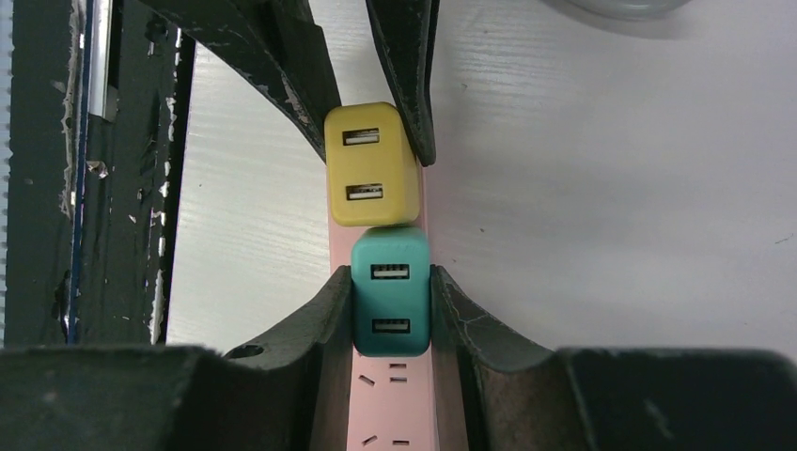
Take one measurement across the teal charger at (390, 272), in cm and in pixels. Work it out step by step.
Actual size ≈ 4.2 cm
Opposite edges: (390, 227), (390, 356)
Size in pixels = 356 - 227 = 129 px
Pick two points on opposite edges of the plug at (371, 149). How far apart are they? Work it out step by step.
Actual size ≈ 4.0 cm
Opposite edges: (368, 103), (376, 226)
Size in pixels = √((376 - 368)² + (226 - 103)²) = 123 px
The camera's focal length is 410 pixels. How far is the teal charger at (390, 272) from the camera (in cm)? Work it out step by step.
Distance from the camera = focal length · actual size / size in pixels = 410 · 4.2 / 129 = 13.3 cm
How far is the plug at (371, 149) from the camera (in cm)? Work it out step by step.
Distance from the camera = focal length · actual size / size in pixels = 410 · 4.0 / 123 = 13.3 cm
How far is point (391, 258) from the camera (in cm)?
12.9
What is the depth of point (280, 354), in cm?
7.0
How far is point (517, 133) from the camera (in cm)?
19.3
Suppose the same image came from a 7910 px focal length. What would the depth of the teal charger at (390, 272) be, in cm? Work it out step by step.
Distance from the camera = focal length · actual size / size in pixels = 7910 · 4.2 / 129 = 257.5 cm
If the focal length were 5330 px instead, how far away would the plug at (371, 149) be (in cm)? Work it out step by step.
Distance from the camera = focal length · actual size / size in pixels = 5330 · 4.0 / 123 = 173.3 cm
